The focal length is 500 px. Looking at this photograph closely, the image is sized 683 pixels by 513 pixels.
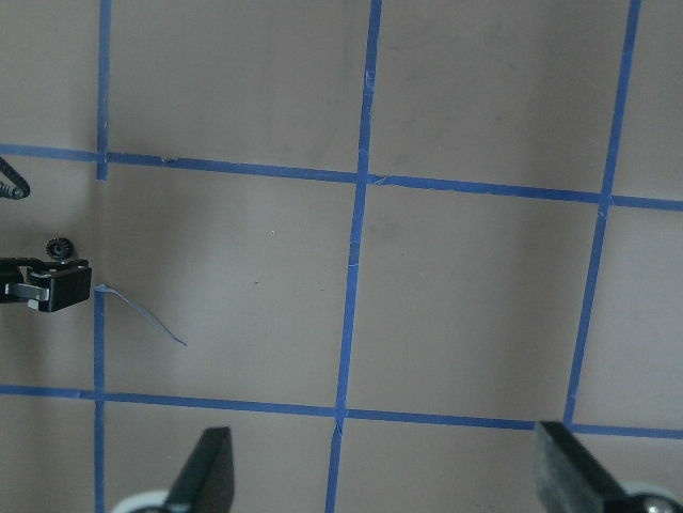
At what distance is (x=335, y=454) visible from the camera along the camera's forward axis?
517 mm

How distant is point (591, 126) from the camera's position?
46.7 cm

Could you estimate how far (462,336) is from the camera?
49.8 cm

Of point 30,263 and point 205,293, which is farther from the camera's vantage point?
point 205,293

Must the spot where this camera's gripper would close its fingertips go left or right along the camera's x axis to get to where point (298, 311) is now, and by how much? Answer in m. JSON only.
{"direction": "left", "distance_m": 0.057}

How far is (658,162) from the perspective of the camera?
474 mm

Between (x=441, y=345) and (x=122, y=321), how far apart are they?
1.043 ft

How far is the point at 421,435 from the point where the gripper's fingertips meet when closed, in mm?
383

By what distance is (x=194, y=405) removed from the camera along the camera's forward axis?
1.658ft

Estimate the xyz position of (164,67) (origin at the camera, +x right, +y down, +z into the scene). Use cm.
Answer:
(-16.3, -17.2, 45.2)

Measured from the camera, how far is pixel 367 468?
0.520 m

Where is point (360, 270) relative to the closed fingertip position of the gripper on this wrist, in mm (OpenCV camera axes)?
(4, -44, 326)

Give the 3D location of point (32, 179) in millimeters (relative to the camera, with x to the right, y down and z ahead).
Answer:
(-293, -73, 466)

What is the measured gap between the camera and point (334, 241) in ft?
1.576

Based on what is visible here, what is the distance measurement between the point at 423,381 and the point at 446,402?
3.4 centimetres

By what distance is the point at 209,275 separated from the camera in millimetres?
484

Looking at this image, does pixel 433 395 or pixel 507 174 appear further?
pixel 433 395

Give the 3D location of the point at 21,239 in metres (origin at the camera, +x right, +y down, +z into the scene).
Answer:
(-0.309, -0.016, 0.475)

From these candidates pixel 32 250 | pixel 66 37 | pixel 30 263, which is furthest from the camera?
pixel 32 250

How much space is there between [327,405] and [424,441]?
0.109m

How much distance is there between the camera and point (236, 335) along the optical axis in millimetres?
494

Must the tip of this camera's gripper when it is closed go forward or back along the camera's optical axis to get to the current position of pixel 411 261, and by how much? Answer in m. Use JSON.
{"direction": "forward", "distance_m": 0.325}

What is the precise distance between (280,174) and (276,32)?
12.7cm

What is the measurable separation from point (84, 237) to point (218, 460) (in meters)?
0.414

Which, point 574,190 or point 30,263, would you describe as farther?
point 574,190

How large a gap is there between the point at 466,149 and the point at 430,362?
21.3 centimetres

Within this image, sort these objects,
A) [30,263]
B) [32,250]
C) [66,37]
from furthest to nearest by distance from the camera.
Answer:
[32,250] → [66,37] → [30,263]
